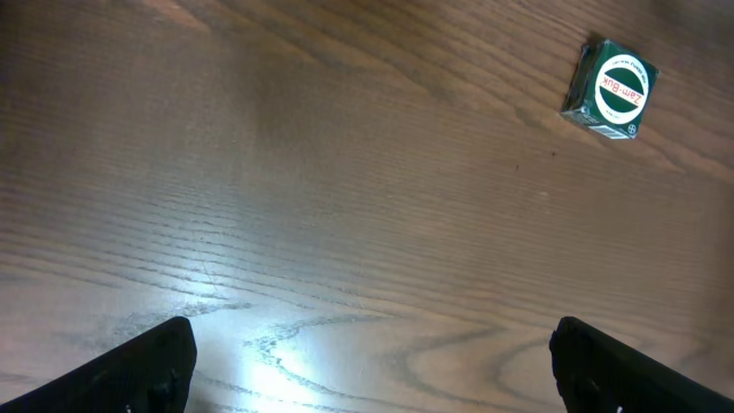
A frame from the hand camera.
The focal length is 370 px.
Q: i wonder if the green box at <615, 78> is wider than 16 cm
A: No.
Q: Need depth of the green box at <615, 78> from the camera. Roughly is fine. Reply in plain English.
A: The image puts the green box at <615, 78> at a depth of 31 cm.
